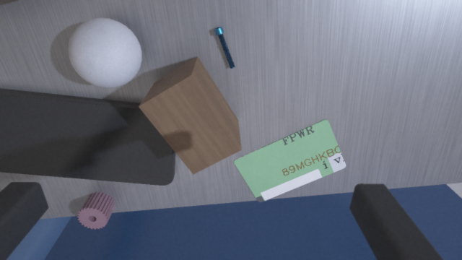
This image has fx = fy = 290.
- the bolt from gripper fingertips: 0.127 m
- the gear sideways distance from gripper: 0.103 m left
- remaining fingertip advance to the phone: 0.119 m
